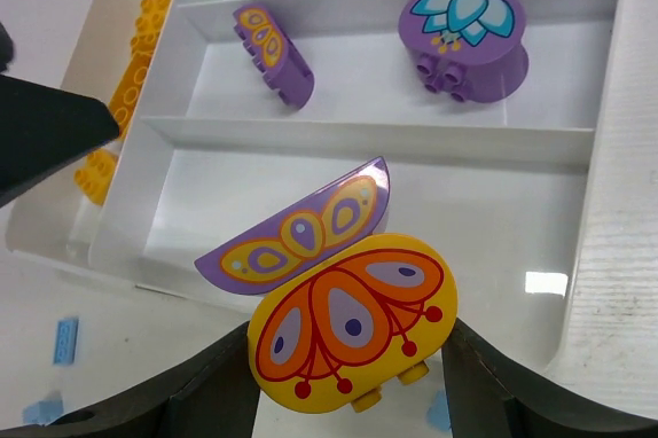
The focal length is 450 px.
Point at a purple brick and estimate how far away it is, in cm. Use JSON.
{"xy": [462, 37], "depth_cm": 20.9}
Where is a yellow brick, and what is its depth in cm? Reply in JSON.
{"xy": [93, 178], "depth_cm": 31.1}
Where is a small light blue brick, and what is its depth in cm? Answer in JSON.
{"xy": [44, 413], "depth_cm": 29.3}
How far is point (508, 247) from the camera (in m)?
0.213
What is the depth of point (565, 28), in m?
0.225
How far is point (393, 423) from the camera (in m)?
0.217
